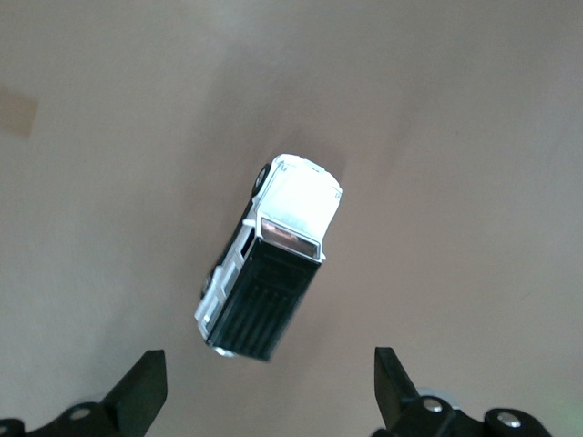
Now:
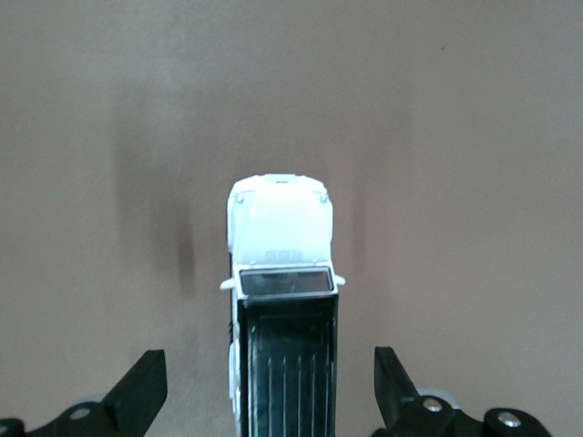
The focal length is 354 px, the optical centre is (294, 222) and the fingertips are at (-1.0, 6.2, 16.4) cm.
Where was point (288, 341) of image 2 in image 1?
[275, 279]
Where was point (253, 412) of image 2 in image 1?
[226, 317]
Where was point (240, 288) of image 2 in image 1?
[259, 229]
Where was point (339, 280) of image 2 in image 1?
[322, 256]
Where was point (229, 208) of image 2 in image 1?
[271, 170]
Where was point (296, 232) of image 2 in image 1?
[309, 210]
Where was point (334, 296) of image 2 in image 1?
[319, 264]
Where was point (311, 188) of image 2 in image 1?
[333, 184]
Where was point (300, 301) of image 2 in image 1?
[295, 257]
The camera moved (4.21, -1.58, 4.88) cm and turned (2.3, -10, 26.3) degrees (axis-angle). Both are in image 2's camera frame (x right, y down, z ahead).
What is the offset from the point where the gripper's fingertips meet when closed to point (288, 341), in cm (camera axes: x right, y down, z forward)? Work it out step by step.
In image 1: (275, 279)
Lens distortion: small
Corrected for the turn = (275, 279) rotated by (-2.3, 10, -26.3) degrees = (366, 282)
Disparity in x = 366 − 288 = 78 px
Pixels from centre = 366 − 294 = 72 px
Depth = (focal length × move right − pixels from centre × move ahead) ÷ disparity = (354 × 4.21 − 72 × 4.88) ÷ 78 = (1490.34 − 351.36) ÷ 78 = 1138.98 ÷ 78 = 14.6 cm
Right of the camera = (x − centre x) × depth ÷ focal length = (288 − 294) × 14.6 ÷ 354 = -0.2 cm
Down from the camera = (y − centre y) × depth ÷ focal length = (341 − 222) × 14.6 ÷ 354 = 4.9 cm
From the fingertips = (right, down, depth) − fingertips = (-0.2, 4.9, 14.6) − (-1.0, 6.2, 16.4) = (0.8, -1.3, -1.8) cm
Between the fingers? maybe
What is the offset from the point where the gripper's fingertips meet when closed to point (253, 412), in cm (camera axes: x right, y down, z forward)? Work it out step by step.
In image 1: (226, 317)
Lens distortion: small
Corrected for the turn = (226, 317) rotated by (-2.3, 10, -26.3) degrees = (338, 338)
Disparity in x = 338 − 253 = 85 px
Pixels from centre = 338 − 294 = 44 px
Depth = (focal length × move right − pixels from centre × move ahead) ÷ disparity = (354 × 4.21 − 44 × 4.88) ÷ 85 = (1490.34 − 214.72) ÷ 85 = 1275.62 ÷ 85 = 15.0 cm
Right of the camera = (x − centre x) × depth ÷ focal length = (253 − 294) × 15.0 ÷ 354 = -1.7 cm
Down from the camera = (y − centre y) × depth ÷ focal length = (412 − 222) × 15.0 ÷ 354 = 8.1 cm
From the fingertips = (right, down, depth) − fingertips = (-1.7, 8.1, 15.0) − (-1.0, 6.2, 16.4) = (-0.7, 1.9, -1.4) cm
Between the fingers? no
